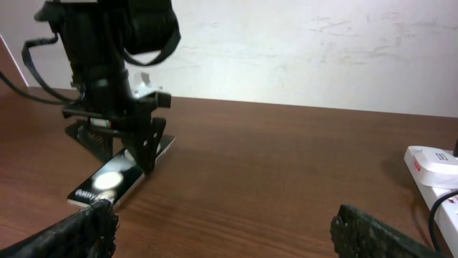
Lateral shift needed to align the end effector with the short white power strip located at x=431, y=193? Right 0.260 metres.
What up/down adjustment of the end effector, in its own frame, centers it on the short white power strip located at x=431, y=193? Down 0.125 metres.
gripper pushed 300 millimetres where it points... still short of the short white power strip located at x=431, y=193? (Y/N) N.
